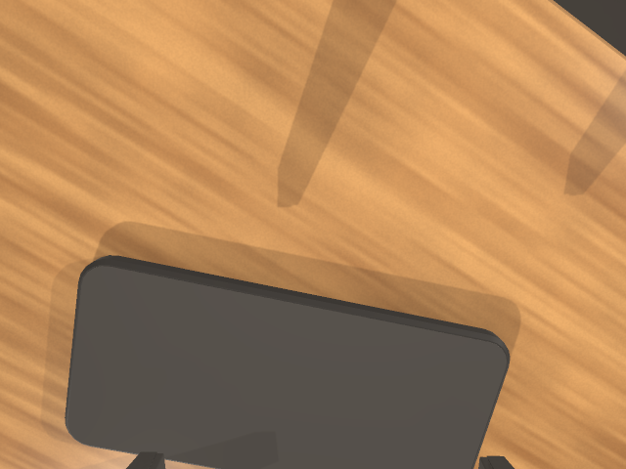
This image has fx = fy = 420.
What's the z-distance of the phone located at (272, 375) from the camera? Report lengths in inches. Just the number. 6.0
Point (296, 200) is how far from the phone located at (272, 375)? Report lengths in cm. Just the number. 6.3
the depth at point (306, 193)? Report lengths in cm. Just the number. 14.6
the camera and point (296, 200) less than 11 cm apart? nope
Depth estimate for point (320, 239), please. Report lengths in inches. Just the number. 5.9
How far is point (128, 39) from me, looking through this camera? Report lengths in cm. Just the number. 13.5
